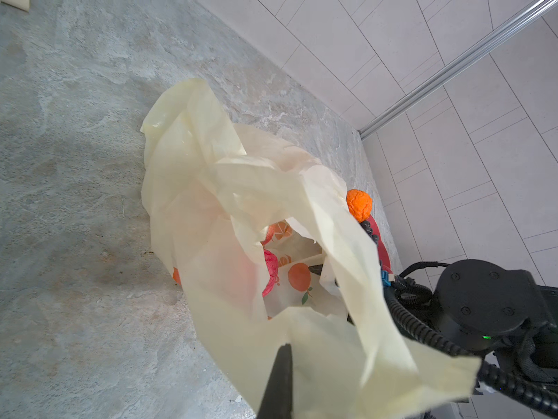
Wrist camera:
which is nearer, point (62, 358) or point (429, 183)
Point (62, 358) is nearer the lens.
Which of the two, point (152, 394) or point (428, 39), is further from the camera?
The more distant is point (428, 39).
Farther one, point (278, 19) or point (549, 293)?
The more distant is point (278, 19).
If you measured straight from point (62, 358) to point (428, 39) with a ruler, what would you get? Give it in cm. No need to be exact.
Close to 100 cm.
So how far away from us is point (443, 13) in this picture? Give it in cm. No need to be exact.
Roughly 64 cm.
